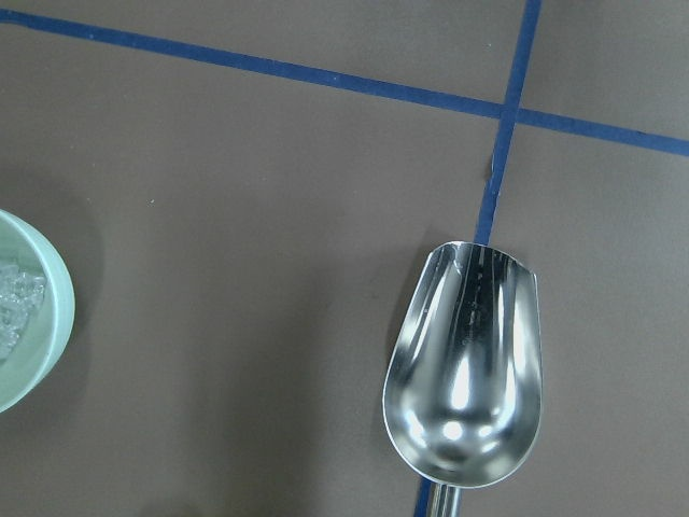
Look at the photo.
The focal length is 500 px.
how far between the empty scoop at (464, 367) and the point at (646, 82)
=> 22.3 cm
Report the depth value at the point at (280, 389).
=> 34.3 cm
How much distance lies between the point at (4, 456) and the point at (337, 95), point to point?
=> 34.5 cm
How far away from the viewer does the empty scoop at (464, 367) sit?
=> 31.5 cm
